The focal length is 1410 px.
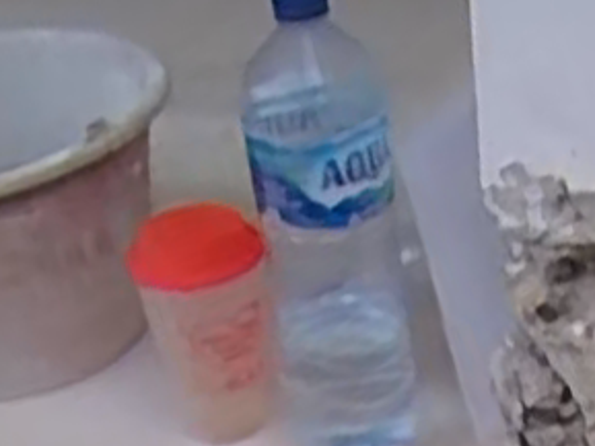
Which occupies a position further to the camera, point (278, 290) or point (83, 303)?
point (83, 303)

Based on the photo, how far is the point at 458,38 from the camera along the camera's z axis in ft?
4.979

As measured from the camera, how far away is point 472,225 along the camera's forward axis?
82.7cm

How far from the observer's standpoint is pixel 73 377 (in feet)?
3.353

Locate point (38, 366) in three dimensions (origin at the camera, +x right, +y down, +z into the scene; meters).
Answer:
(-0.179, 0.100, 1.001)

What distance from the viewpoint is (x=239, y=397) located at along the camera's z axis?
900 millimetres

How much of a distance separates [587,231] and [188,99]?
88.0cm

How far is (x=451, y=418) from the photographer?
893mm

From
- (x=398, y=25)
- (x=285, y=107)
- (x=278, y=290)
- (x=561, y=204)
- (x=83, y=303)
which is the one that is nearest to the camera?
(x=561, y=204)

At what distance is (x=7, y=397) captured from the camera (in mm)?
1002

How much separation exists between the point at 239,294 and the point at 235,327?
0.079 feet

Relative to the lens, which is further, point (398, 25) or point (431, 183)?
point (398, 25)

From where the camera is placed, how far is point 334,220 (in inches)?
31.22

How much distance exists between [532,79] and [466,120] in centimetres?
21.3

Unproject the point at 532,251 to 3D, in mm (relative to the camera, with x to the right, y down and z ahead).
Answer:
(113, 14, 672)

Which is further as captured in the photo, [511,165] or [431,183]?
[431,183]

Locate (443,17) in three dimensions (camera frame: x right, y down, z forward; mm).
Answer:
(156, -220, 1491)

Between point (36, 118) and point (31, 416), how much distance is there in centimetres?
23.7

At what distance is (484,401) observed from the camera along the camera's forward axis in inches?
33.84

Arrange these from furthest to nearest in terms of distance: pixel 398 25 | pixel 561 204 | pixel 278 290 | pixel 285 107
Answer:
pixel 398 25
pixel 278 290
pixel 285 107
pixel 561 204

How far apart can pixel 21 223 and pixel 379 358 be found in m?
0.242

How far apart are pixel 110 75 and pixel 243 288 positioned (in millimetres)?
287

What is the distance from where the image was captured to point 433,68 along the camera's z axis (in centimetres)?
149.7
